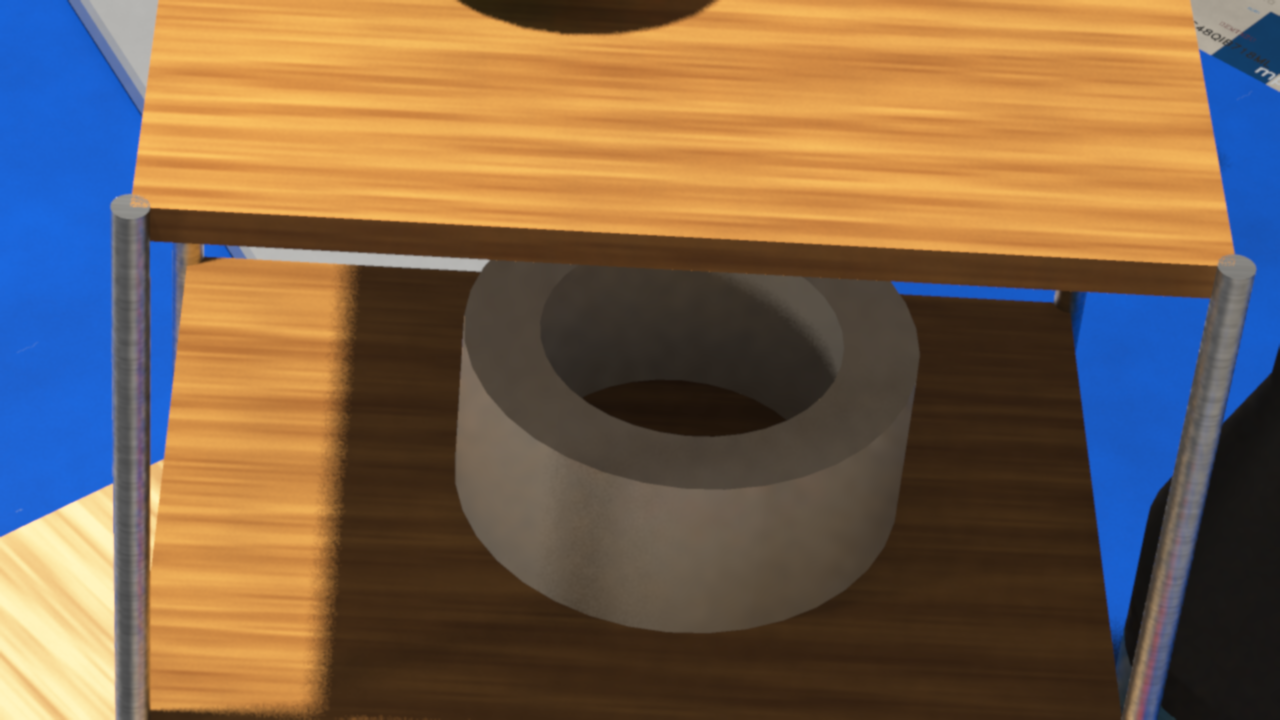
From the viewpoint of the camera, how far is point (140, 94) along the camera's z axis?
4.761ft

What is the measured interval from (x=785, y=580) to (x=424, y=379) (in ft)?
0.408

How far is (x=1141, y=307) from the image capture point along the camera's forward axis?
142.1 centimetres

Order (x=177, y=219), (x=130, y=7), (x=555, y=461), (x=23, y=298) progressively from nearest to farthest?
(x=177, y=219) → (x=555, y=461) → (x=23, y=298) → (x=130, y=7)

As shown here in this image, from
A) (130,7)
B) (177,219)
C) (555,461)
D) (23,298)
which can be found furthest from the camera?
(130,7)

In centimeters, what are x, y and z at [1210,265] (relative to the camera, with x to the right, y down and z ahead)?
(12.3, -2.0, 92.0)

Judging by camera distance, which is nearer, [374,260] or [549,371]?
[549,371]

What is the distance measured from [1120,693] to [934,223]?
0.676ft

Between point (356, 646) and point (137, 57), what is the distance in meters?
0.473

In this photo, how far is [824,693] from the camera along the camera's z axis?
1.035 metres

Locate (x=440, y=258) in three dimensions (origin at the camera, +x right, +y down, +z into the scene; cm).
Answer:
(-6.5, -3.3, 139.3)

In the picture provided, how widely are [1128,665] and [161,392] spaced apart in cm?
39.6

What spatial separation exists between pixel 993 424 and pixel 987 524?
39 mm

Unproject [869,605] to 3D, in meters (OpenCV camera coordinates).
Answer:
(0.057, 0.061, 1.060)

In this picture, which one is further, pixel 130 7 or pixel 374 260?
pixel 130 7

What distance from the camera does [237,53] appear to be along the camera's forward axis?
0.952 m

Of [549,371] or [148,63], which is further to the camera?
[148,63]

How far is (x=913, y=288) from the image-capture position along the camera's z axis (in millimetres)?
1420

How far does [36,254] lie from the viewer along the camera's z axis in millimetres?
1400

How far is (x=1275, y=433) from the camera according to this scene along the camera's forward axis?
102.0 centimetres

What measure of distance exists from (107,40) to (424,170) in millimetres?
568

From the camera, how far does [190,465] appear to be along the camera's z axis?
42.53 inches

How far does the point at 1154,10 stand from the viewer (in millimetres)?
991
